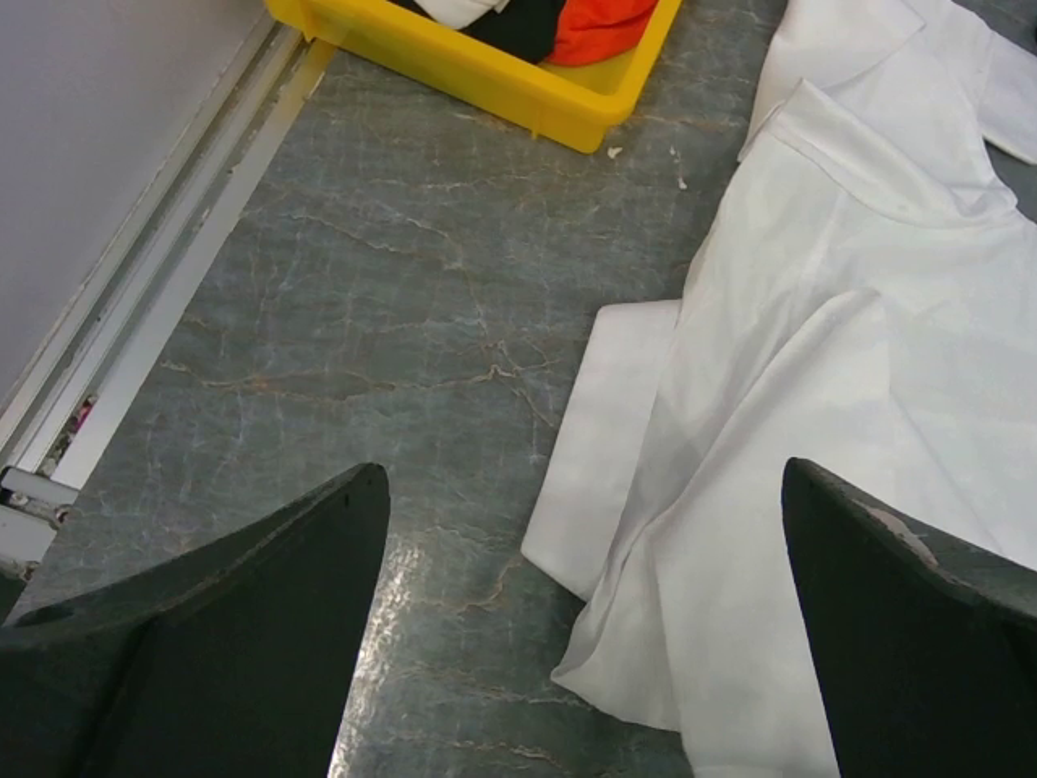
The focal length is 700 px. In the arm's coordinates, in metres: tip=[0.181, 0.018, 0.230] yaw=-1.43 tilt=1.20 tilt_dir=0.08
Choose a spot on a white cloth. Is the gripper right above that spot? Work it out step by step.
White cloth: at (1021, 381)
Where the gripper would land: (520, 562)
Offset right in the picture ≈ 0.308 m
Offset up in the picture ≈ 0.111 m
Picture right, in the arm's axes = (cos(yaw), sin(yaw)) = (cos(-1.43), sin(-1.43)) = (0.140, -0.990)
Picture up, in the arm's axes = (-sin(yaw), cos(yaw)) = (0.990, 0.140)
Move = offset right * picture right + offset up * picture up = 0.308 * (0.140, -0.990) + 0.111 * (0.990, 0.140) = (0.153, -0.289) m
Goal = tip + move = (0.181, 0.018) + (0.153, -0.289) = (0.334, -0.271) m
Distance to move = sqrt(0.153^2 + (-0.289)^2) = 0.327 m
Lined up (within 0.02 m)? 0.327 >= 0.02, so no
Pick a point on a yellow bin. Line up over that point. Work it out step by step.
Yellow bin: at (567, 101)
Where the gripper would land: (520, 562)
Offset right in the picture ≈ 0.015 m
Offset up in the picture ≈ 0.236 m
Picture right, in the arm's axes = (cos(yaw), sin(yaw)) = (cos(-1.43), sin(-1.43)) = (0.140, -0.990)
Picture up, in the arm's axes = (-sin(yaw), cos(yaw)) = (0.990, 0.140)
Move = offset right * picture right + offset up * picture up = 0.015 * (0.140, -0.990) + 0.236 * (0.990, 0.140) = (0.236, 0.018) m
Goal = tip + move = (0.181, 0.018) + (0.236, 0.018) = (0.417, 0.036) m
Distance to move = sqrt(0.236^2 + 0.018^2) = 0.237 m
Lined up already (within 0.02 m)? 0.237 >= 0.02, so no
